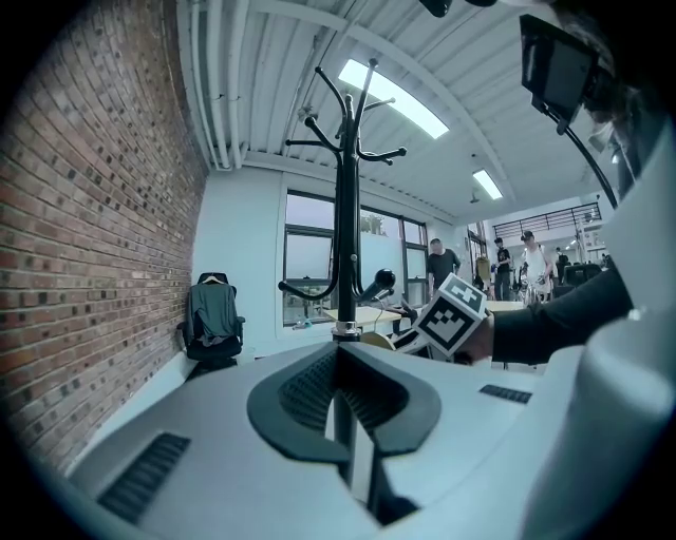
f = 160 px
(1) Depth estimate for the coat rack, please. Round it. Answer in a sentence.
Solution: The depth is 0.3 meters.
